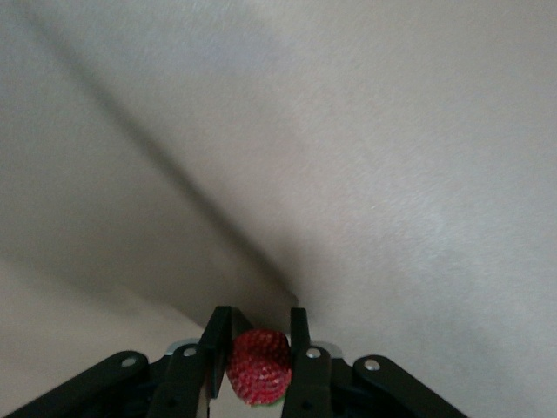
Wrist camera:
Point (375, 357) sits 4.4 inches from the camera.
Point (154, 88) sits 5.3 inches from the camera.
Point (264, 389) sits 5.2 inches from the camera.
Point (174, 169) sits 5.6 inches from the camera.
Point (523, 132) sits 5.5 inches from the camera.
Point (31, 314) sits 6.2 inches from the camera.
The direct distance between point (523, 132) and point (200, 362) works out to 6.1 inches.
